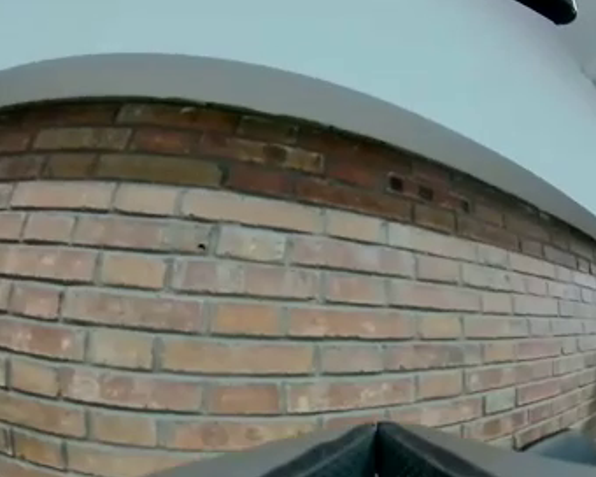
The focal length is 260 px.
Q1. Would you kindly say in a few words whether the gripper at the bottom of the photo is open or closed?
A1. It looks closed.

Q2. Quick sanity check: the spot at <346, 216> more than 800 mm out from the camera? Answer yes or no.
A2. No

Q3. Tell me the distance from the camera to the brick wall at pixel <162, 323>. In mm, please. Number only.
A3. 373

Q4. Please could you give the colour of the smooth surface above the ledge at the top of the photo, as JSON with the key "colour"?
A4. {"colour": "pale blue-white"}

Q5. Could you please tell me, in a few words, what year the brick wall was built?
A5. Can't tell from the photo.

